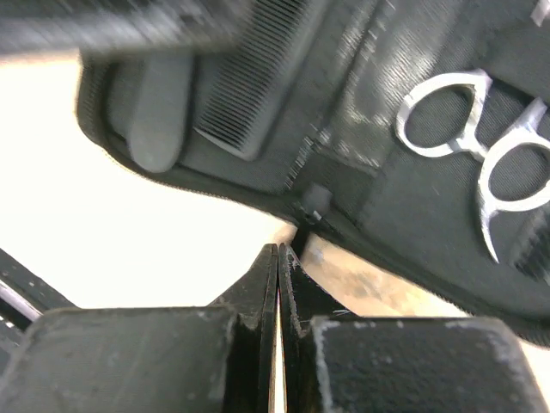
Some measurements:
**In the direction the gripper is pointing, how far off is the black zippered fabric case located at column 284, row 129? Use a full sentence.**
Counting only the direction the gripper points, the black zippered fabric case is ahead of the jaw tips by 2.6 centimetres.

**Within 2.2 centimetres, is the end effector aimed at the black zippered fabric case?**
No.

